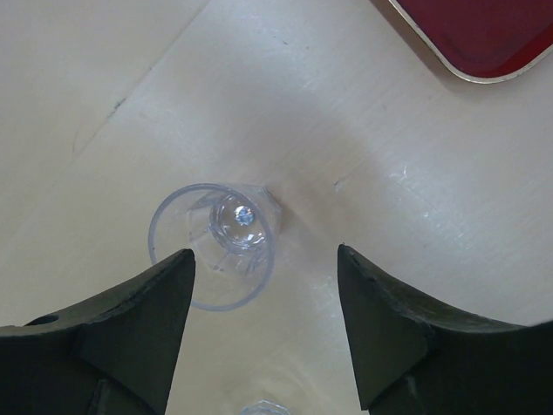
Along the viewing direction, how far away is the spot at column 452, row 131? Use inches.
7.8 in.
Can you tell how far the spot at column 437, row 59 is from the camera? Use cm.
19.1 cm.
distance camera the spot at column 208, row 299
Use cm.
24.9 cm.
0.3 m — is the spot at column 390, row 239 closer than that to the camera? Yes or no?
Yes.
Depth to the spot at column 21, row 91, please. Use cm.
24.7 cm.
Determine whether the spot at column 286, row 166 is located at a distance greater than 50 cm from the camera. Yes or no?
No.
